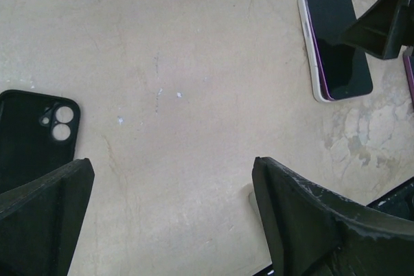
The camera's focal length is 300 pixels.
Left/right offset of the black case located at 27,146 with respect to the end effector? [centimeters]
14.6cm to the left to line up with the black case located at 27,146.
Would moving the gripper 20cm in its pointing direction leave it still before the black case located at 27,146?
no
